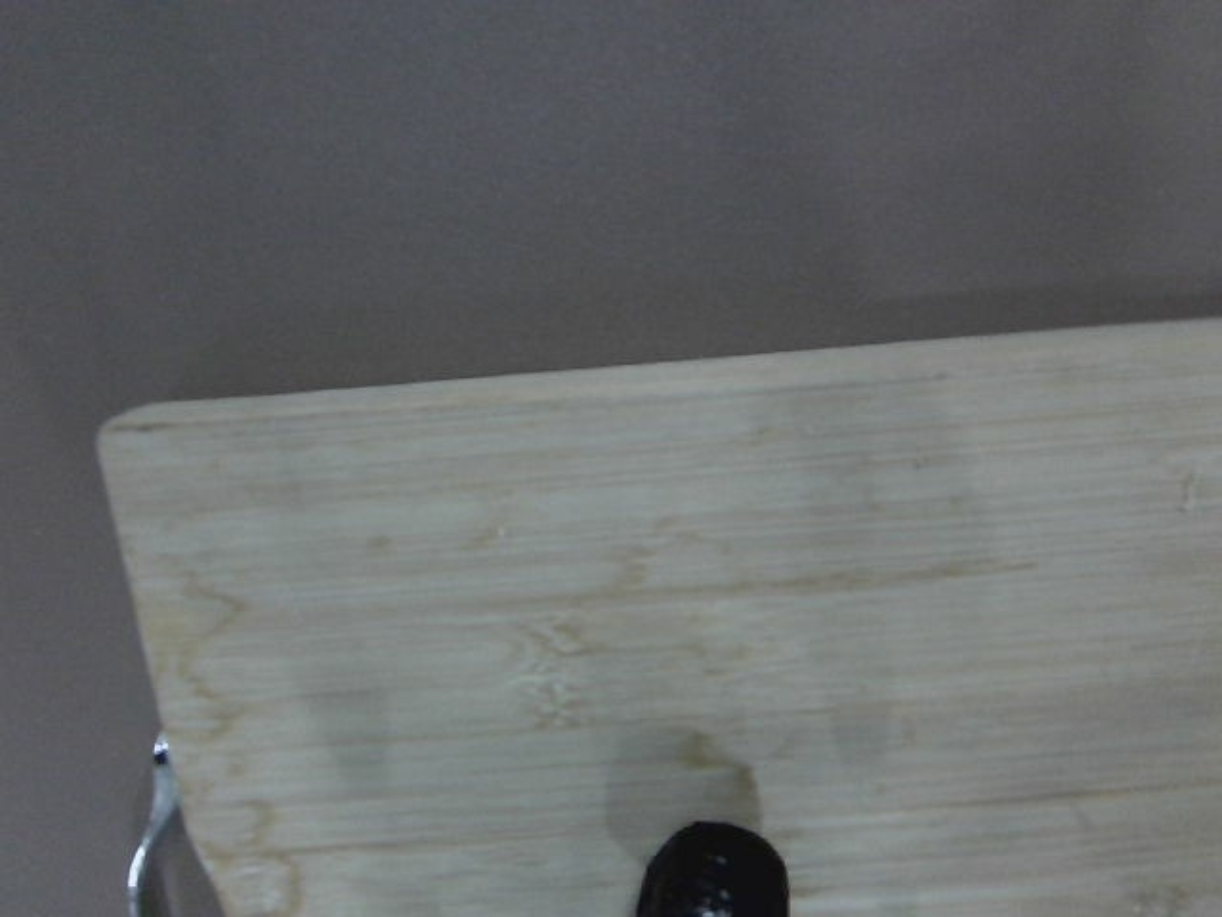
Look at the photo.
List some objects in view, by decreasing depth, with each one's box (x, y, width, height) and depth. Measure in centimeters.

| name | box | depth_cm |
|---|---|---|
| metal handle | [128, 736, 51, 181] | 17.6 |
| wooden cutting board | [101, 321, 1121, 596] | 15.8 |
| black rounded object | [636, 821, 153, 96] | 15.1 |

